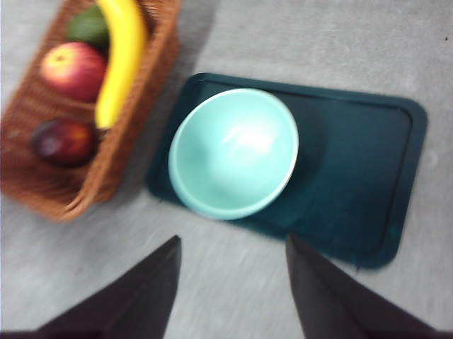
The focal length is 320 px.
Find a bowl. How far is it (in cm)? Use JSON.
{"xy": [234, 152], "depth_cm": 34.3}
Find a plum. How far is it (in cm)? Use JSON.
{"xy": [64, 141], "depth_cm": 35.6}
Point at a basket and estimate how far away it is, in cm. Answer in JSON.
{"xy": [106, 174], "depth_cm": 33.4}
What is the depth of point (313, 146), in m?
0.321
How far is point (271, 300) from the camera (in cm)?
29.2
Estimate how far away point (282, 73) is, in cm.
36.2
